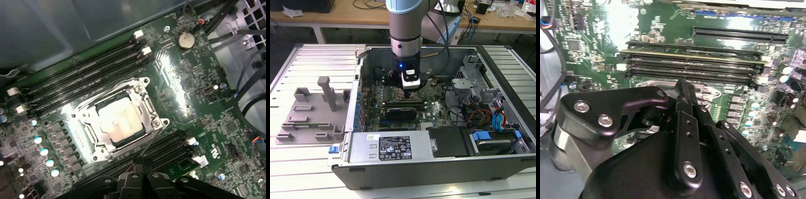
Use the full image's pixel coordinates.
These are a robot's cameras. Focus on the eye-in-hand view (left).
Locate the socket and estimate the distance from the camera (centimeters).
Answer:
[120, 120], 19.0 centimeters

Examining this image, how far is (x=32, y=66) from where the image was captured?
18.3 centimetres

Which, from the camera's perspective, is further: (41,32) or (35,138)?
(35,138)

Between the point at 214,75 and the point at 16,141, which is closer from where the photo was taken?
the point at 16,141

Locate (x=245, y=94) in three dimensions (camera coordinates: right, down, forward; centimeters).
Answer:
(15.7, -1.0, 22.7)

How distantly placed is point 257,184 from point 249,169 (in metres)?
0.024

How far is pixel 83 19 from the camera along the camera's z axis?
0.138 meters

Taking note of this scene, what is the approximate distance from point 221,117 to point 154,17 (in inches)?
6.00

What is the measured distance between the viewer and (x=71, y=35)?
15.2 centimetres

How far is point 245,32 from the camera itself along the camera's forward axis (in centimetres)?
22.1

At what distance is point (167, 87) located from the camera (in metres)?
0.204

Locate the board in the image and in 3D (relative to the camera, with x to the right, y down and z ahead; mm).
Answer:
[187, 74], at (68, -34, 207)

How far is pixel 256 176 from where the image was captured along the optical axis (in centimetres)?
21.5

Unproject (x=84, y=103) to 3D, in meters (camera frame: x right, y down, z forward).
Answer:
(-0.056, 0.002, 0.193)

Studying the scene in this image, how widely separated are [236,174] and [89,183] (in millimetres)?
200

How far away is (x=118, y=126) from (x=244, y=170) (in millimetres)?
176

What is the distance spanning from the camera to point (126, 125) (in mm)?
191

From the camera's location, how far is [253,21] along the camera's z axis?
0.690 ft
